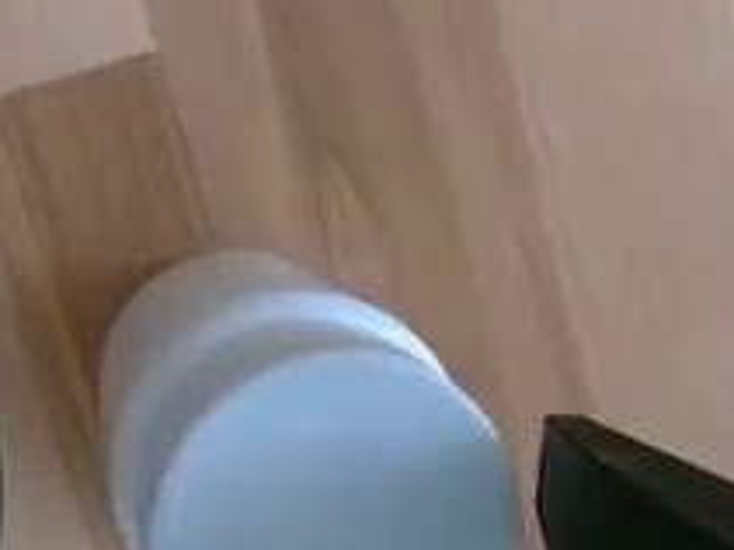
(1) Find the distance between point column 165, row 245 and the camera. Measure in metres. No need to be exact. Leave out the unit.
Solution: 0.17
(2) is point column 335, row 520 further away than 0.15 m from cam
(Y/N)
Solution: N
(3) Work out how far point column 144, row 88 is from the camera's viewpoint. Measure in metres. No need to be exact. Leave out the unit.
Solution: 0.17
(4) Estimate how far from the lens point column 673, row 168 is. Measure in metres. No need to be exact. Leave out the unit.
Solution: 0.19
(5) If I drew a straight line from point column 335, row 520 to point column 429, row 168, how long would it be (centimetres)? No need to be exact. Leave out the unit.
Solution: 8
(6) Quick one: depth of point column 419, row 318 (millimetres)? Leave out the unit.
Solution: 181
